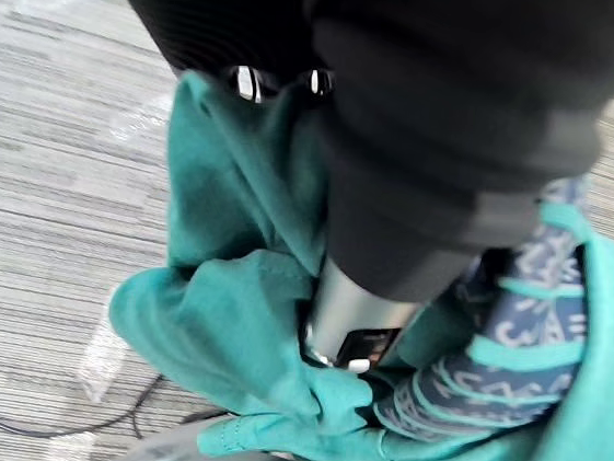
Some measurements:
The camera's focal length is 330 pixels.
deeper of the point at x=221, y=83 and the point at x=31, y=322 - the point at x=31, y=322
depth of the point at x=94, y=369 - 580 millimetres
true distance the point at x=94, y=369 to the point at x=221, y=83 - 665 millimetres
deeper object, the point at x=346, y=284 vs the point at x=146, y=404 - the point at x=146, y=404
